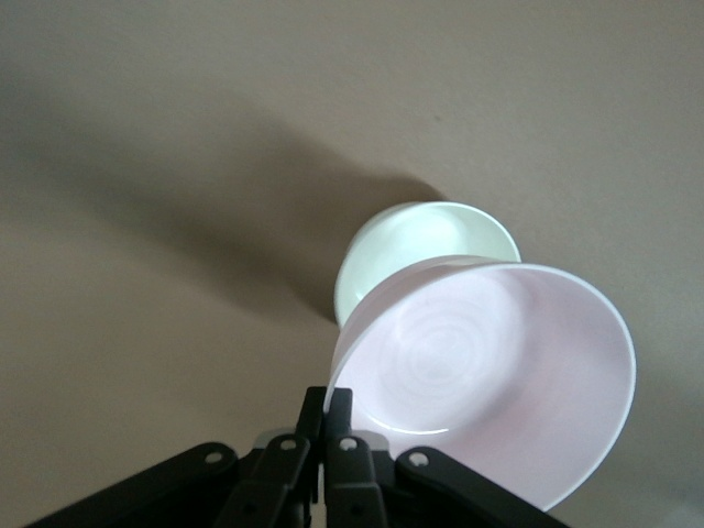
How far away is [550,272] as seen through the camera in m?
0.140

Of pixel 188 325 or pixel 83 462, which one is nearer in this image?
pixel 188 325

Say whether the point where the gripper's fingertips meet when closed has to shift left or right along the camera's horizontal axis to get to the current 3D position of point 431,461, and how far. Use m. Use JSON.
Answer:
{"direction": "right", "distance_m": 0.030}

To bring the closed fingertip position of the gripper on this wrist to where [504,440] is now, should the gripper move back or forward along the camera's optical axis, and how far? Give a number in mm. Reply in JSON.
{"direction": "forward", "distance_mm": 20}

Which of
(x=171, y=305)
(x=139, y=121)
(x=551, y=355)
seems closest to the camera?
(x=551, y=355)

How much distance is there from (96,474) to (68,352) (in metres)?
0.111

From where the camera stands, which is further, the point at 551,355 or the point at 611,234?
the point at 611,234

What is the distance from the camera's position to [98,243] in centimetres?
26.4

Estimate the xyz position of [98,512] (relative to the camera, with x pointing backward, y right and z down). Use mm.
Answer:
(-92, -56, 53)

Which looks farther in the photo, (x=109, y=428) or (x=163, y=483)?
(x=109, y=428)

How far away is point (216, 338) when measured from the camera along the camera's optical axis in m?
0.301

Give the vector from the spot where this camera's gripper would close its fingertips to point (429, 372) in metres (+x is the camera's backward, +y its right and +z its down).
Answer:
(-0.025, 0.043, -0.016)

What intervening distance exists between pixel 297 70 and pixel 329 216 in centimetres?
8.8

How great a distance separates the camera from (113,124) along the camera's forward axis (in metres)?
0.241

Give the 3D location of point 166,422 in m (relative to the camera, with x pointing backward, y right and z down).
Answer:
(-0.321, -0.143, 0.117)

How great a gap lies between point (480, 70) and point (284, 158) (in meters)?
0.131

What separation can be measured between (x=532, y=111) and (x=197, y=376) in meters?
0.293

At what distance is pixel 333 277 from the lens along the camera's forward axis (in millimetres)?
296

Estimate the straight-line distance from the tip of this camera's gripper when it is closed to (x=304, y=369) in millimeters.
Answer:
159

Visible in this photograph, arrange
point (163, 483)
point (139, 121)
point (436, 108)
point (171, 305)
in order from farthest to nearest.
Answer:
point (171, 305) → point (436, 108) → point (139, 121) → point (163, 483)

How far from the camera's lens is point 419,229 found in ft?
0.898

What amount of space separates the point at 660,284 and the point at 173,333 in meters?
0.369

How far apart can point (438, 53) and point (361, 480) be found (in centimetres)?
23.7

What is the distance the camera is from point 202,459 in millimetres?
110

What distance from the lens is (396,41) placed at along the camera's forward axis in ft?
0.805

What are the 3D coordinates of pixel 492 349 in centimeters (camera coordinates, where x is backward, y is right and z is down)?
(-18.8, 6.0, 3.6)

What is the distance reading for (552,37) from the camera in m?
0.256
